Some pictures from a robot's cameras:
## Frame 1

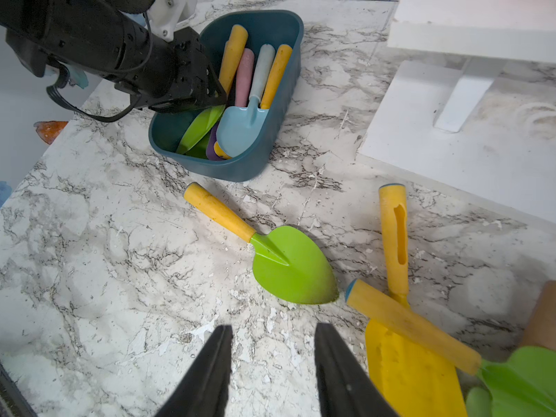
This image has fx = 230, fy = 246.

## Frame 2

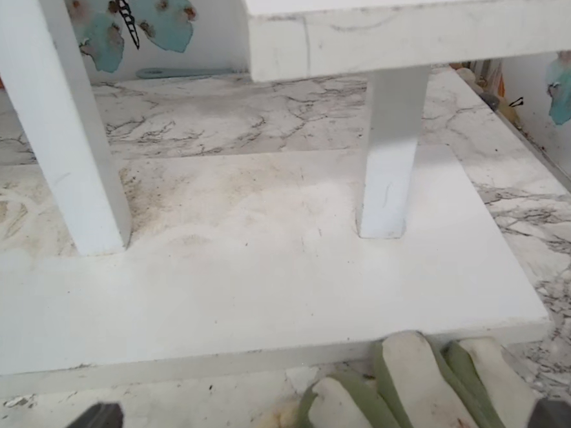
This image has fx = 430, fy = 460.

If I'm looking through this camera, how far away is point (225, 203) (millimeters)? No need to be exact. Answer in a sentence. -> The depth is 284mm.
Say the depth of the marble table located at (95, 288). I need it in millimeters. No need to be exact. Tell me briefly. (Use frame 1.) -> 304mm, roughly.
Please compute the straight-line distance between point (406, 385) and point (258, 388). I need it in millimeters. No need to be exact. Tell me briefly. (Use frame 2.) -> Looks like 70mm.
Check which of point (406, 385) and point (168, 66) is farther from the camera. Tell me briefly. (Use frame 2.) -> Point (168, 66).
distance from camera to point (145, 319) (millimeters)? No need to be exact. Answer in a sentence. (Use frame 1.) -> I'd estimate 276mm.
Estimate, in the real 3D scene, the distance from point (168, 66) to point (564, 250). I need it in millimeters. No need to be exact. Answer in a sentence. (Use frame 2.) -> It's about 410mm.
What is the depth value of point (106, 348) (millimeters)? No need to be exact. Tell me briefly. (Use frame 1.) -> 273mm from the camera.
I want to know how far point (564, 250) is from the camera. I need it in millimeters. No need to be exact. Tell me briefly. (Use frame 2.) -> 268mm.
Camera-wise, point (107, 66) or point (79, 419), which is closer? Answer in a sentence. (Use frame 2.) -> Point (79, 419) is closer to the camera.
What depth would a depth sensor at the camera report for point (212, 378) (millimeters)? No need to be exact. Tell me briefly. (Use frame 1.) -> 74mm, roughly.
